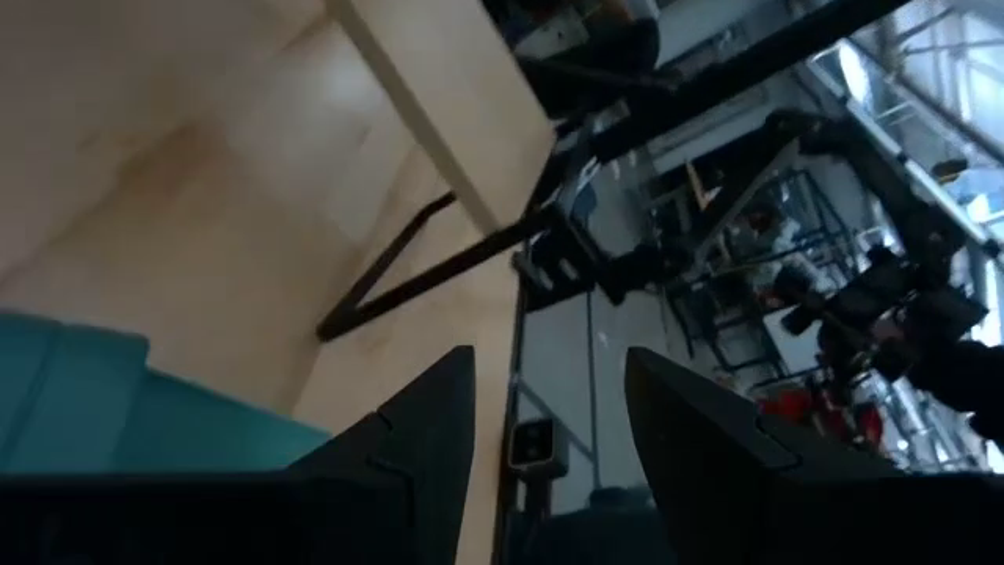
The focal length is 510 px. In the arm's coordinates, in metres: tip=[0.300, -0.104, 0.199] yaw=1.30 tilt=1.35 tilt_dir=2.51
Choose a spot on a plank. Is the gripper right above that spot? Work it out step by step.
Plank: pixel (433, 49)
Where the gripper would land: (68, 555)
Offset right in the image ≈ -0.021 m (measured parallel to the ground, though from here the point appears right of the landing spot)
Offset up in the image ≈ 0.215 m
Image right, in the arm's axes = (cos(yaw), sin(yaw)) = (cos(1.30), sin(1.30)) = (0.267, 0.964)
Image up, in the arm's axes = (-sin(yaw), cos(yaw)) = (-0.964, 0.267)
Move = offset right · image right + offset up · image up = -0.021 · (0.267, 0.964) + 0.215 · (-0.964, 0.267) = (-0.213, 0.037) m
New position = tip + move = (0.300, -0.104) + (-0.213, 0.037) = (0.087, -0.067) m
Distance to move = √((-0.213)² + 0.037²) = 0.216 m
Lined up (within 0.02 m)? 0.216 ≥ 0.02, so no
